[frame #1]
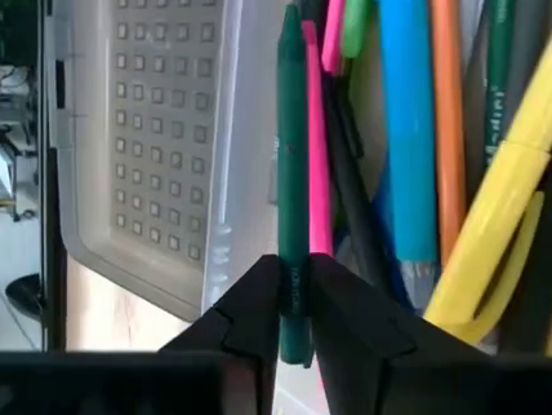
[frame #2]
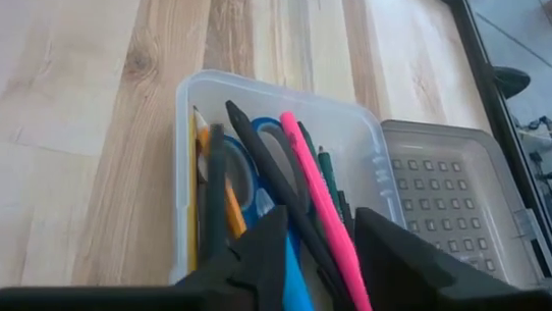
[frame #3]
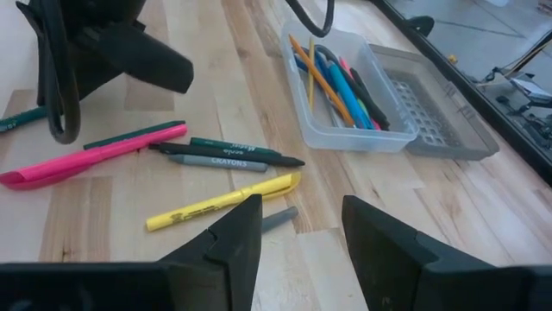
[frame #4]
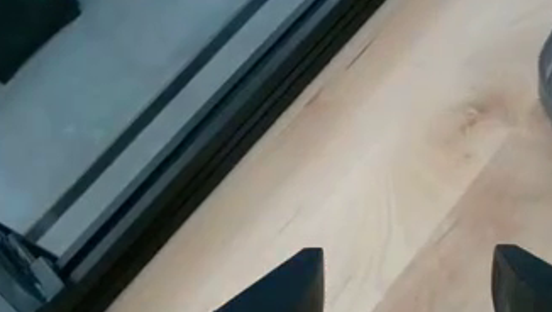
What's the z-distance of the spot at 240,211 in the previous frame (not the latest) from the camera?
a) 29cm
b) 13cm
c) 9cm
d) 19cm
c
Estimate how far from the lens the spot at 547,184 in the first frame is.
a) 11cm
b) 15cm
a
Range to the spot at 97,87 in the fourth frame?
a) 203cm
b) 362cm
a
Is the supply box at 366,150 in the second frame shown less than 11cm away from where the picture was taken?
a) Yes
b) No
b
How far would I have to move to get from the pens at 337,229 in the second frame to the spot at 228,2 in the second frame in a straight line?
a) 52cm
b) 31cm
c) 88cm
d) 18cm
d
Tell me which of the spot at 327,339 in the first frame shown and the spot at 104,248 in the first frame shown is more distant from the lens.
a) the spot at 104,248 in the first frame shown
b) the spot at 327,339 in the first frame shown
a
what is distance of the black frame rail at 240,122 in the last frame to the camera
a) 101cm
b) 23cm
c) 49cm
b
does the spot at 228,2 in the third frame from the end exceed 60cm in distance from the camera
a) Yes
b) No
b
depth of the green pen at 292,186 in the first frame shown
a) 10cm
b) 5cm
a
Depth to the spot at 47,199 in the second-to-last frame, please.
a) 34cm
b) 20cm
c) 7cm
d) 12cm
b
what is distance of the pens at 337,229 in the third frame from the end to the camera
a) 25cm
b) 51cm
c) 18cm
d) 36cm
c
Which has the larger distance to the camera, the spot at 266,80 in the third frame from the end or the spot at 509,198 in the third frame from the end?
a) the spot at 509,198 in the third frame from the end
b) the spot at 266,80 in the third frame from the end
a
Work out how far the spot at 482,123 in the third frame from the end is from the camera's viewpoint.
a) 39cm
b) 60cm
a
